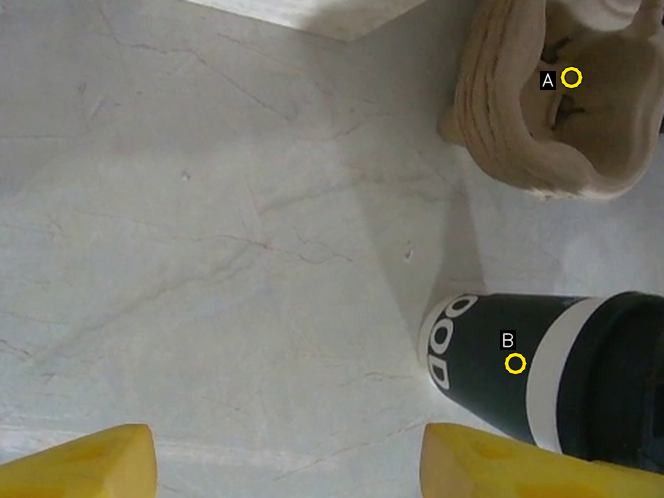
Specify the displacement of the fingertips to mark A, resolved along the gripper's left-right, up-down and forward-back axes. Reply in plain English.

Mark A is 165 mm right, 23 mm up and 254 mm forward.

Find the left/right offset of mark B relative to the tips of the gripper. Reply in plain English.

Just about 104 mm right.

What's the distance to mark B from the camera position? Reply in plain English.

Mark B sits about 245 mm away.

